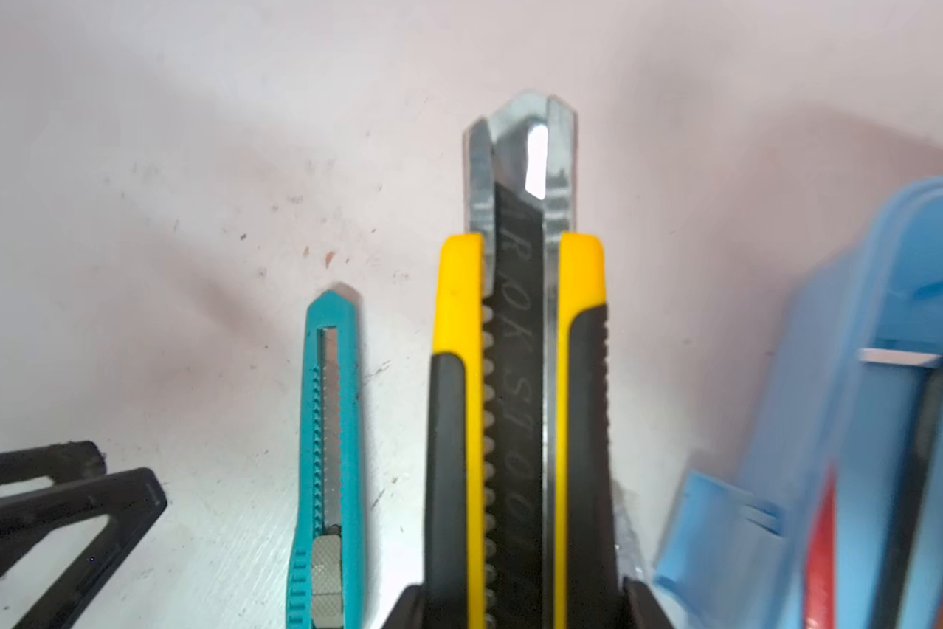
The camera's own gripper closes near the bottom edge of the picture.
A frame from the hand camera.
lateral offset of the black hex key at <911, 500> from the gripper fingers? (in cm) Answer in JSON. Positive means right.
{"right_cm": 16.5}
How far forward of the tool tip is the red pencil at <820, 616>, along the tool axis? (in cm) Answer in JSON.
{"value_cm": 6.8}
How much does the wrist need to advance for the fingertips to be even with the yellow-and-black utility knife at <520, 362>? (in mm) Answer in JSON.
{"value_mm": 19}
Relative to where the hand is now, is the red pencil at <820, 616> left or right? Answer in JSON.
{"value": "right"}
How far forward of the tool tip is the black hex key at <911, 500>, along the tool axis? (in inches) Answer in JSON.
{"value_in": 3.5}
